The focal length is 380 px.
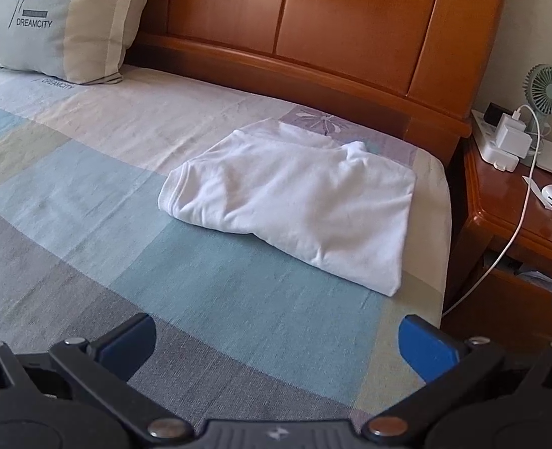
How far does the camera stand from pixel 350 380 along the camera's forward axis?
286 mm

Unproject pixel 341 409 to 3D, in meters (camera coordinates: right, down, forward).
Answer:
(0.051, 0.145, 0.265)

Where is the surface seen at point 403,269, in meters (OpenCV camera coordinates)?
(0.139, 0.049, 0.391)

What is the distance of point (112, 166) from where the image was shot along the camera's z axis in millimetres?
451

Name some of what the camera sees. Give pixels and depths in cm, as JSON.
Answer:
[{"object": "checked bedsheet", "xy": [30, 202], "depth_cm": 37.7}, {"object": "folded white cotton garment", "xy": [292, 197], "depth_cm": 40.0}]

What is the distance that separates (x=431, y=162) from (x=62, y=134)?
0.60 m

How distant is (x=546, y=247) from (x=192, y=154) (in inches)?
20.56

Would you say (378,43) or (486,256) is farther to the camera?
(378,43)

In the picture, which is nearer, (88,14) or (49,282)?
(49,282)

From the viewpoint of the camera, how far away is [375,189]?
45.9 centimetres

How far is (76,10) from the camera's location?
546mm

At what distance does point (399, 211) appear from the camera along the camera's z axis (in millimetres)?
436

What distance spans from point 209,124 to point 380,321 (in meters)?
0.39

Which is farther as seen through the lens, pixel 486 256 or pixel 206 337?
pixel 486 256

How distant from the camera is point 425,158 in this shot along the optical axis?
59.4 centimetres

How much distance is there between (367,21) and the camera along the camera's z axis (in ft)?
1.85

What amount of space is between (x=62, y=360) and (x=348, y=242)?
12.61 inches

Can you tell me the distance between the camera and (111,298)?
0.31m
